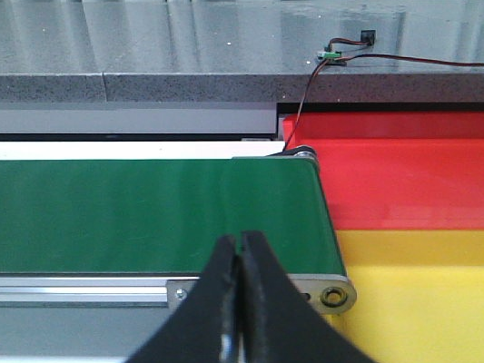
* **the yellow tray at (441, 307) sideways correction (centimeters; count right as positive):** +14.7
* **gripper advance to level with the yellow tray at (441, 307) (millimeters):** 173
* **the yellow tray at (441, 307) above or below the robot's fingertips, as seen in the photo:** below
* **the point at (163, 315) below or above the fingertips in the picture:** below
